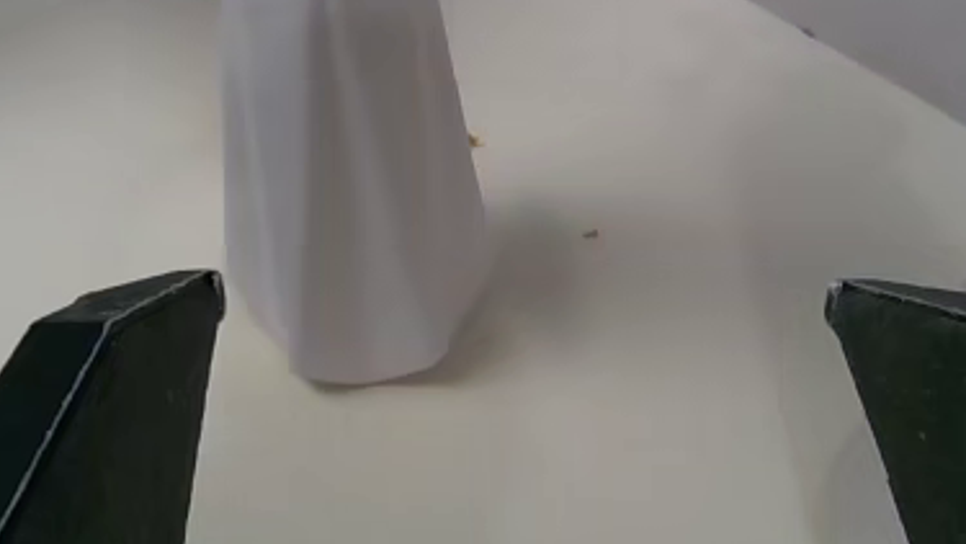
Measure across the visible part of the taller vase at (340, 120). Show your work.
Actual size ≈ 5.9 cm
Edge pixels: (225, 124), (462, 117)
Apparent size = sqrt((462 - 225)^2 + (124 - 117)^2) = 237 px
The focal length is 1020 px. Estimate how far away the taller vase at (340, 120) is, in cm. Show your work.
Distance from the camera = focal length * actual size / apparent size = 1020 * 5.9 / 237 = 25.4 cm
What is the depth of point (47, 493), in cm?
6.3
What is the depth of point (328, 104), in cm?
23.5
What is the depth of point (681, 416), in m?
0.296
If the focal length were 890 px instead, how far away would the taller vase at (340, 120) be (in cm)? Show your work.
Distance from the camera = focal length * actual size / apparent size = 890 * 5.9 / 237 = 22.2 cm
